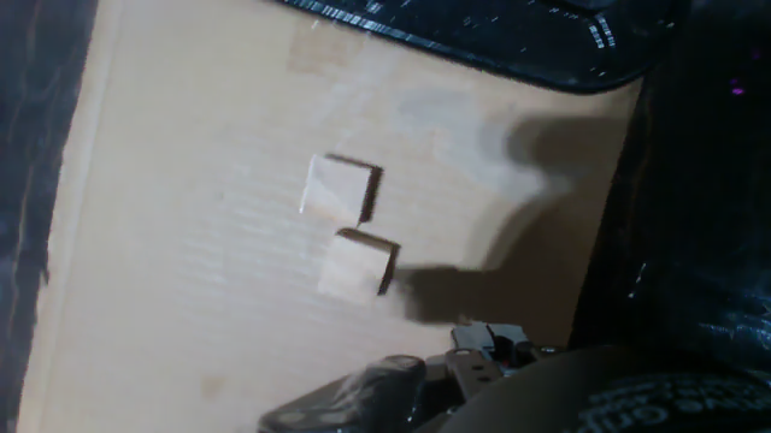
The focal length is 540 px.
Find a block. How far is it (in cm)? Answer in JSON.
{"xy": [341, 185], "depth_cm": 28.8}
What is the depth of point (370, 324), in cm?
29.3
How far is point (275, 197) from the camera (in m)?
0.29
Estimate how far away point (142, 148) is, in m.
0.29
